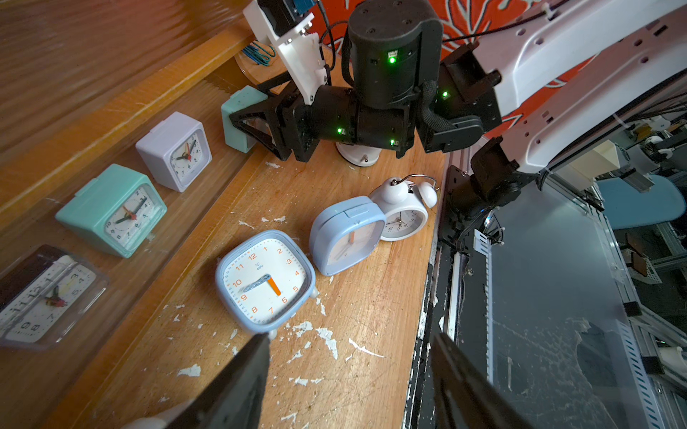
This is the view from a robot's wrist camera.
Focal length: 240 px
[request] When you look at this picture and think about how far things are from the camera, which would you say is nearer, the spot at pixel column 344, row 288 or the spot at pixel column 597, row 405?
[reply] the spot at pixel column 344, row 288
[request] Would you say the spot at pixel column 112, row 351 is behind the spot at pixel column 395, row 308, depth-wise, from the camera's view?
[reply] no
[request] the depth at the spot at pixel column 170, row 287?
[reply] around 0.233 m
